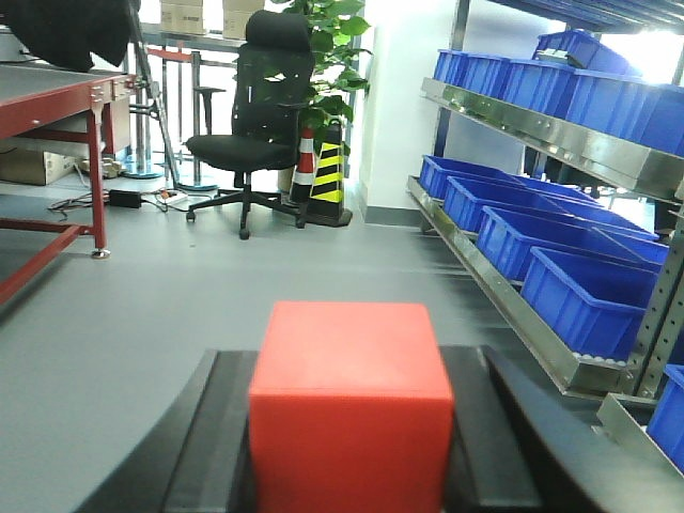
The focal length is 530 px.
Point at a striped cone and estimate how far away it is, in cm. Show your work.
Location: (302, 181)
Edge pixels: (298, 202), (313, 131)
Size in pixels = sqrt((313 - 298)^2 + (202 - 131)^2) = 73 px
True size ≈ 50.2 cm
Depth = focal length * true size / size in pixels = 530 * 50.2 / 73 = 364.5 cm
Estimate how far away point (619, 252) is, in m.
1.93
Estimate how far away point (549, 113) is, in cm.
179.0
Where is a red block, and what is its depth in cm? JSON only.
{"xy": [353, 398], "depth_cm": 8.1}
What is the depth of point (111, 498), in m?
0.08
